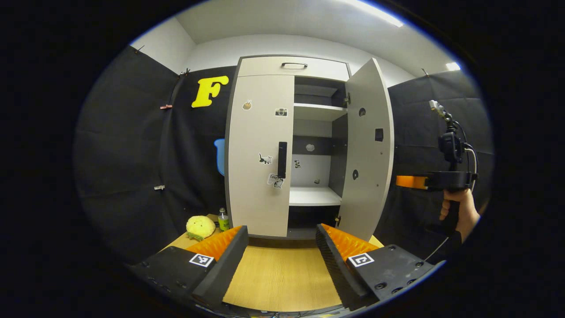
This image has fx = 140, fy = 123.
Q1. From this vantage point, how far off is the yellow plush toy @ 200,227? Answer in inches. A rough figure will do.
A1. 25 inches

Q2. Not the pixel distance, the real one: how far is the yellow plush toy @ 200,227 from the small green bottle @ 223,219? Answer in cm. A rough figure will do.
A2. 16 centimeters

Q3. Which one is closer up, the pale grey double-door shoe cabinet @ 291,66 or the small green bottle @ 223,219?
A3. the pale grey double-door shoe cabinet

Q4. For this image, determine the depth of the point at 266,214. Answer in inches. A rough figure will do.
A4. 23 inches

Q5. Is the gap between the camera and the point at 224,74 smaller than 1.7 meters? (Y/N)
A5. Y

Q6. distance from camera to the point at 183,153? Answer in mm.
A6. 893 millimeters

